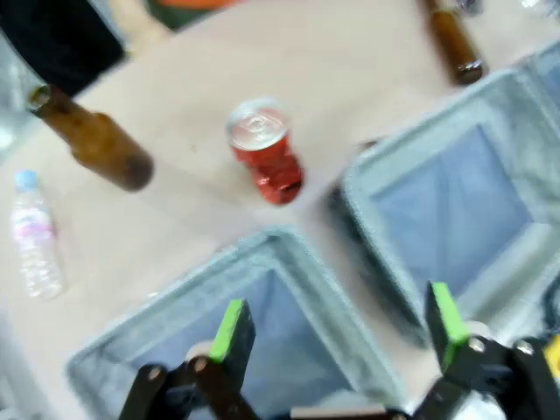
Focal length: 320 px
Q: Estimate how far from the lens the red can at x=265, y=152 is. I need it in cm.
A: 24
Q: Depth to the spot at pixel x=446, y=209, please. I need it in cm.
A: 35
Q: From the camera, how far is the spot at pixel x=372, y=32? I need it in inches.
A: 16
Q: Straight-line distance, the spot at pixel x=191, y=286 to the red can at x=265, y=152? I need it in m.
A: 0.16
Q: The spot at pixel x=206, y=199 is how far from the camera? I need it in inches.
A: 14
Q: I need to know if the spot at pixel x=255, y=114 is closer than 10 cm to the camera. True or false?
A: false
